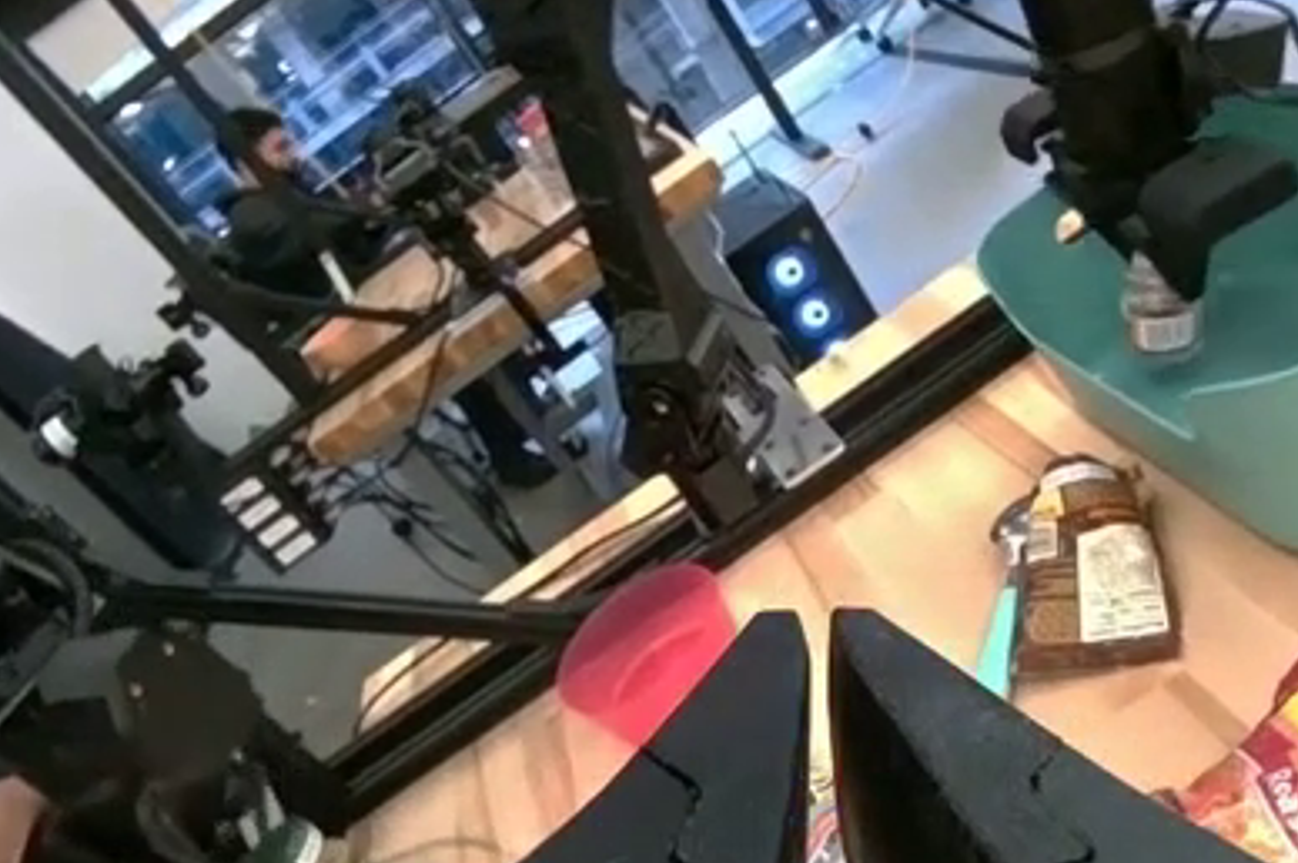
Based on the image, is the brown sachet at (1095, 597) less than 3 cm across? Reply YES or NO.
NO
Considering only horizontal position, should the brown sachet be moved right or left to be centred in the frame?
left
